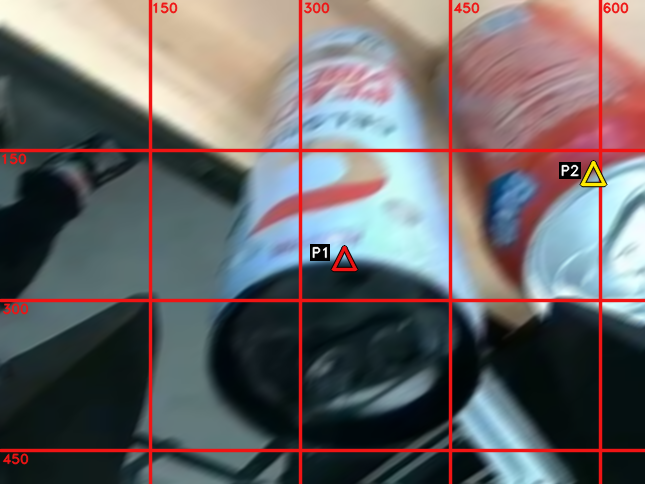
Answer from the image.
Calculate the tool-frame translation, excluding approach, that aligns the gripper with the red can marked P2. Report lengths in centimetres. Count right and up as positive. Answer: (+5.3, +2.2)
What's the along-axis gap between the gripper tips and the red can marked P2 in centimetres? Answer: 2.5
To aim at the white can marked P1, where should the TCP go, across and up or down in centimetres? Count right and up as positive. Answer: (-0.5, +1.5)
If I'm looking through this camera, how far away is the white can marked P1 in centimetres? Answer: 10.0
